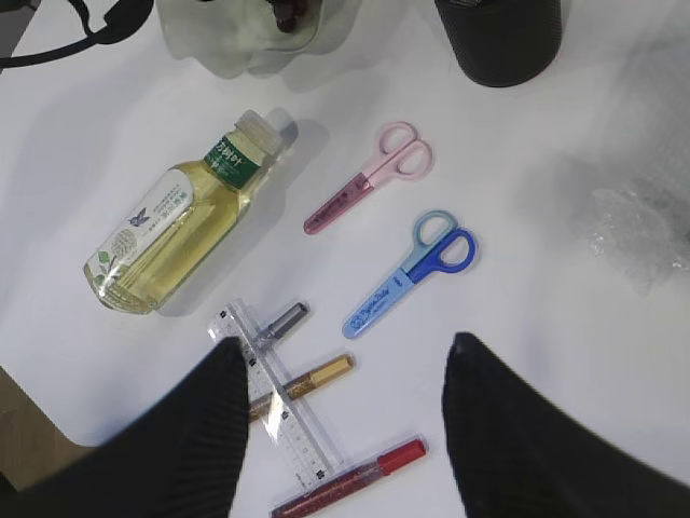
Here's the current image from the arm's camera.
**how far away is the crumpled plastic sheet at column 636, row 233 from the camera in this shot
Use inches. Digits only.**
13.8

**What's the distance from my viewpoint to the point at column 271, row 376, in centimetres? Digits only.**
42.7

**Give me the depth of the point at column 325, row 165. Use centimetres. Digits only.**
46.0

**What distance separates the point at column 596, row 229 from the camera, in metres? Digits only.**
0.361

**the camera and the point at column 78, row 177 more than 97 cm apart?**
no

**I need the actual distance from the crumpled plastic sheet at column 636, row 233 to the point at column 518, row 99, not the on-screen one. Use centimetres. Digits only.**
13.0

